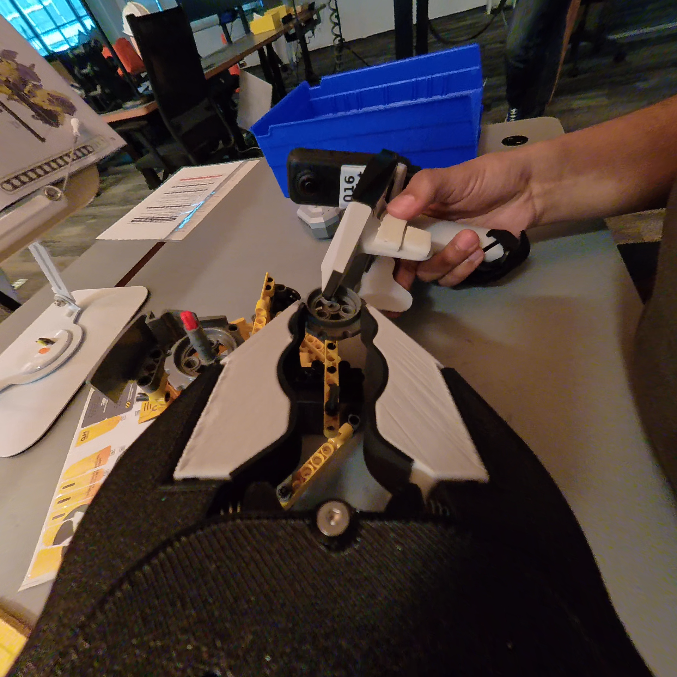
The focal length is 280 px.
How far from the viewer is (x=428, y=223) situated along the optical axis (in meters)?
0.220

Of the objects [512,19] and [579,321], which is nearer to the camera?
[579,321]

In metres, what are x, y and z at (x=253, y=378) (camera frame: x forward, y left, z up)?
(0.089, 0.027, -0.013)

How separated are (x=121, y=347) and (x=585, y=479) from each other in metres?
0.261

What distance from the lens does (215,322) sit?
0.151 m

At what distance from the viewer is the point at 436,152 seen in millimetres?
347

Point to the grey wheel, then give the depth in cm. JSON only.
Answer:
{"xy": [333, 313], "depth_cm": 14.5}

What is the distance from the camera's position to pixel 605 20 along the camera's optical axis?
2.427 metres

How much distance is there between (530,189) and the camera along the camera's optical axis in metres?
0.223

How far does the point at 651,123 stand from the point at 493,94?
315.2 centimetres

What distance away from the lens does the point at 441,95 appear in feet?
1.477

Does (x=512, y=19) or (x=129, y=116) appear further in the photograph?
(x=129, y=116)

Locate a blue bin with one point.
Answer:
(384, 106)

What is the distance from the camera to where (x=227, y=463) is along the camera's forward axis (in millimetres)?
65

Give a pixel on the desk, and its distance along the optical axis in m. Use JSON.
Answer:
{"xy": [513, 366], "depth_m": 0.216}

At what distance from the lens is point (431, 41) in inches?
150.25

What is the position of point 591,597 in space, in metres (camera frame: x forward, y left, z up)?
(0.046, -0.041, -0.042)

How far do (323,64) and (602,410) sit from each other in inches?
223.06

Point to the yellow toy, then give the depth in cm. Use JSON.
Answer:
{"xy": [329, 370], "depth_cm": 15.6}

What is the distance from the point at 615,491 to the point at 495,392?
0.078 metres
